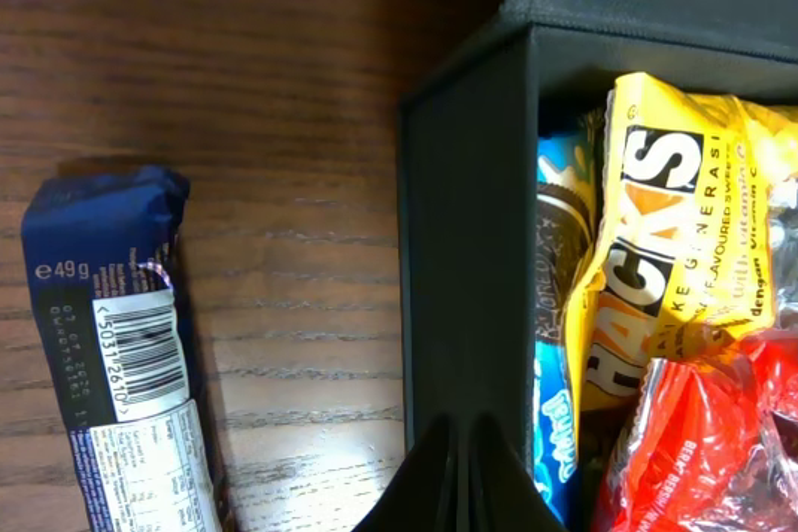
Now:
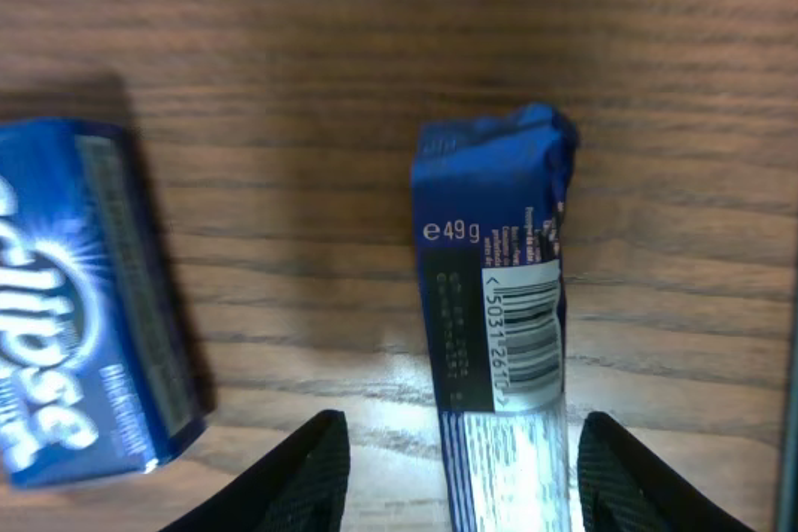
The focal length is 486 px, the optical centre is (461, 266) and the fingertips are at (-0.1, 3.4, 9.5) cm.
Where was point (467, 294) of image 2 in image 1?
[81, 322]
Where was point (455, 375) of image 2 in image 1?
[78, 395]
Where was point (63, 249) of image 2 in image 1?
out of view
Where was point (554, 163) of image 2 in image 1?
[158, 212]
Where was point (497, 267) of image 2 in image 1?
[106, 298]
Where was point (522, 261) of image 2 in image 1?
[129, 291]
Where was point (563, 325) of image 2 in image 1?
[194, 343]
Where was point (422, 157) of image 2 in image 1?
[36, 209]
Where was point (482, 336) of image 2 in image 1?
[99, 356]
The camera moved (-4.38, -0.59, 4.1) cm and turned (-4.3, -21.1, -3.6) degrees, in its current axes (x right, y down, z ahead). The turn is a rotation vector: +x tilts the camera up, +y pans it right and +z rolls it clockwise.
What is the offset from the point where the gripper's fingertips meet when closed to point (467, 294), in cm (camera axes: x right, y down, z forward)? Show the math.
Same point in image 1: (81, 322)
Lens distortion: small
Without the rotation = (81, 322) rotated by (4.3, 21.1, 3.6) degrees = (313, 264)
Parallax in x = 313 - 467 = -154 px
Pixels from centre = 313 - 461 = -148 px
Depth = (focal length · move right - pixels from centre · move ahead) / parallax = (486 · (-4.38) - (-148) · 4.1) / (-154) = (-2128.68 - (-606.8)) / (-154) = -1521.88 / (-154) = 9.9 cm
Right of the camera = (x - centre x) · depth / focal length = (467 - 461) · 9.9 / 486 = 0.1 cm
Down from the camera = (y - centre y) · depth / focal length = (294 - 266) · 9.9 / 486 = 0.6 cm
Offset = (right, down, depth) - fingertips = (0.1, 0.6, 9.9) - (-0.1, 3.4, 9.5) = (0.2, -2.8, 0.4) cm
Between the fingers? no
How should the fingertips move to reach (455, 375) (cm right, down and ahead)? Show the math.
Same point in image 1: (78, 395)
Lens distortion: small
Without the rotation = (78, 395) rotated by (4.3, 21.1, 3.6) degrees = (310, 322)
Parallax in x = 310 - 455 = -145 px
Pixels from centre = 310 - 461 = -151 px
Depth = (focal length · move right - pixels from centre · move ahead) / parallax = (486 · (-4.38) - (-151) · 4.1) / (-145) = (-2128.68 - (-619.1)) / (-145) = -1509.58 / (-145) = 10.4 cm
Right of the camera = (x - centre x) · depth / focal length = (455 - 461) · 10.4 / 486 = -0.1 cm
Down from the camera = (y - centre y) · depth / focal length = (375 - 266) · 10.4 / 486 = 2.3 cm
Offset = (right, down, depth) - fingertips = (-0.1, 2.3, 10.4) - (-0.1, 3.4, 9.5) = (0.0, -1.1, 0.9) cm
Between the fingers? maybe
